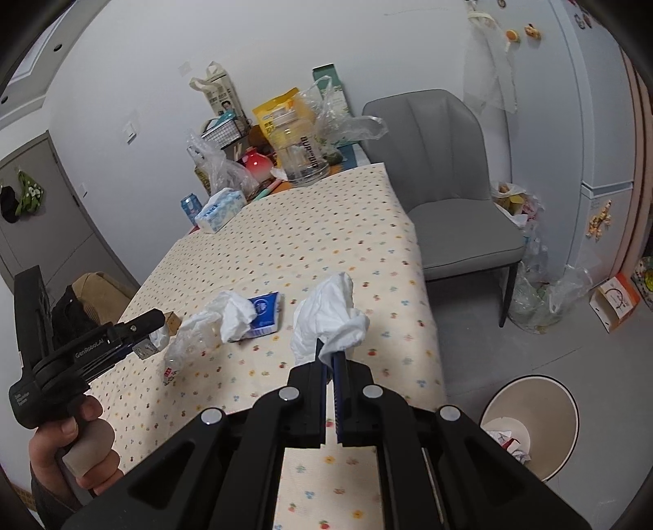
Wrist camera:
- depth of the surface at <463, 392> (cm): 76.2
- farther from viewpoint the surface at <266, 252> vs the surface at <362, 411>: surface at <266, 252>
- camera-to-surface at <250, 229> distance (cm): 55.1
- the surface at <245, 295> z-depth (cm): 35.5
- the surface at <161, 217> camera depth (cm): 124.6
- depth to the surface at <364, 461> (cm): 14.6
